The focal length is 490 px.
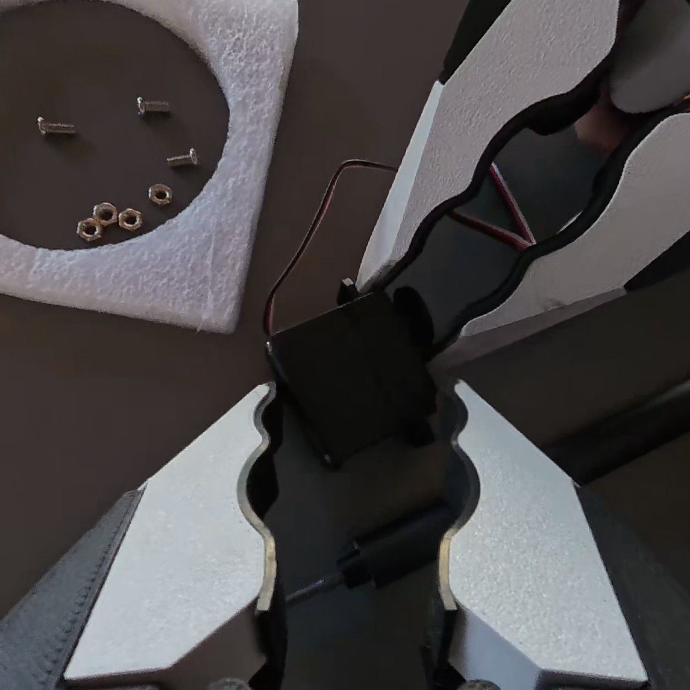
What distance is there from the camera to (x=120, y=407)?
0.15 m

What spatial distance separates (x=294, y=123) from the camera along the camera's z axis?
18.7cm

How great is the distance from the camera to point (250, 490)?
3.70 inches

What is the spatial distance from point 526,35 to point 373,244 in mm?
61

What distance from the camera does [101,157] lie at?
0.17 meters

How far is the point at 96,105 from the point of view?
0.18m

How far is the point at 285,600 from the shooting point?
0.419 feet

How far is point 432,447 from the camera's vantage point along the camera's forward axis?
15.8 cm

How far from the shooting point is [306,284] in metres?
0.17

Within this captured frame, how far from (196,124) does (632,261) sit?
14.4 cm

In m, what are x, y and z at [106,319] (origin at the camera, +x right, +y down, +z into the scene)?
(-0.073, -0.006, 0.156)

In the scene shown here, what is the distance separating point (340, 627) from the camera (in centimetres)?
13.5

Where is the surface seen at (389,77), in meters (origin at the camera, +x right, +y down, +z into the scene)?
(0.017, -0.095, 0.200)

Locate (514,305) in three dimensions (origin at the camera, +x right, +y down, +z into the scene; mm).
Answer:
(48, -10, 139)

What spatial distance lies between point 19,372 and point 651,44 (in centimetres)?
19.4
